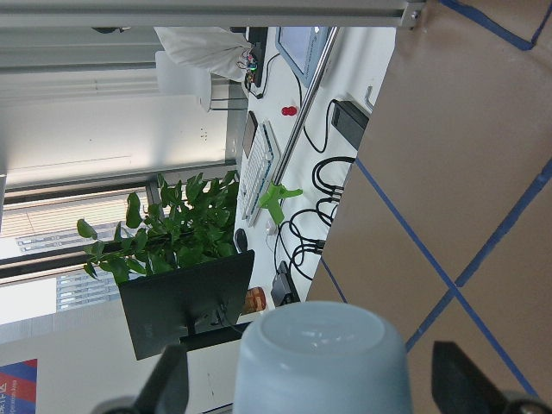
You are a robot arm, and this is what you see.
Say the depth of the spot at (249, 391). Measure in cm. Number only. 12.5
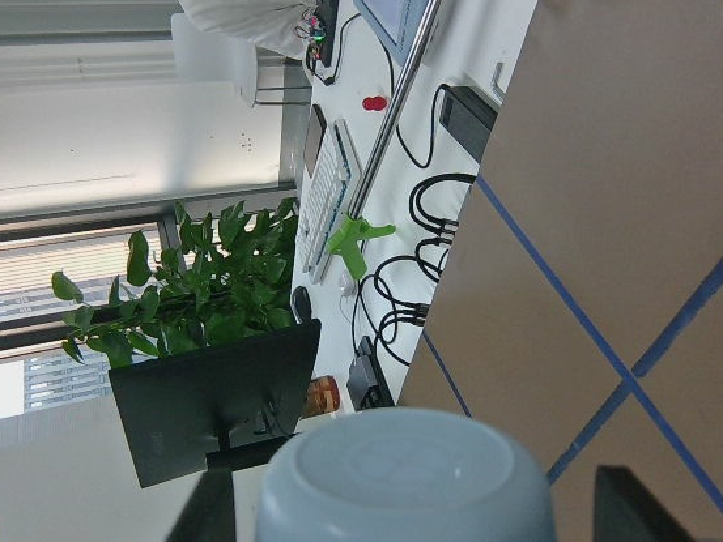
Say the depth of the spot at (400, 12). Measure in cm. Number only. 76.7
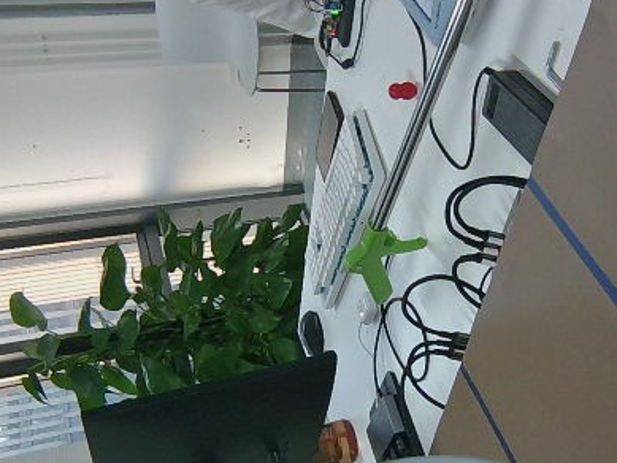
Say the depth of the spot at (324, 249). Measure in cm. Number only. 133.0
